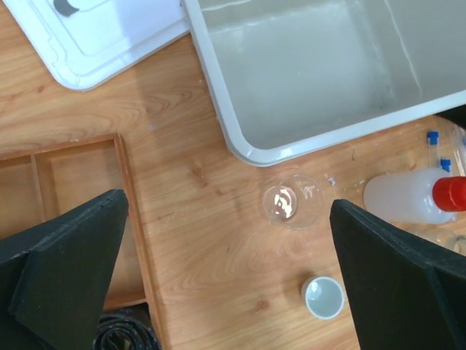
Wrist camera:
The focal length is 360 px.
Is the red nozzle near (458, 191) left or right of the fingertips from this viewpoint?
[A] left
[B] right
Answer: B
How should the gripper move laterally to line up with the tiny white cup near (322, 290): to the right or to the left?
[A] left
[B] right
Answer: B
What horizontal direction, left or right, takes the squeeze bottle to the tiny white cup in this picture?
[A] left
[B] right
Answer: A
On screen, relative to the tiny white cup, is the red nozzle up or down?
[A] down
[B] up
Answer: B
